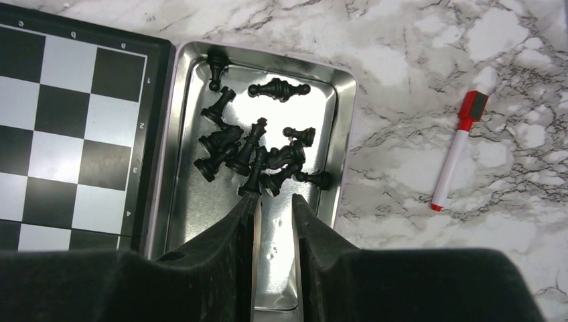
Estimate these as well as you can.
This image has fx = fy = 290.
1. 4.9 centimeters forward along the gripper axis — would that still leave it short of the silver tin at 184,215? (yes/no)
no
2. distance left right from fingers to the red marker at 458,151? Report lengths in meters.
0.151 meters to the right to line up with the red marker at 458,151.
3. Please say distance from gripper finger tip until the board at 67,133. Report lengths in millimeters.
Estimated at 156 millimeters.
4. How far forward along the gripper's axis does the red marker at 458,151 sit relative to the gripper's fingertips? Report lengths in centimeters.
The red marker at 458,151: 8.2 centimeters.
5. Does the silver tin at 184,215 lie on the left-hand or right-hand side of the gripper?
Left, I think.
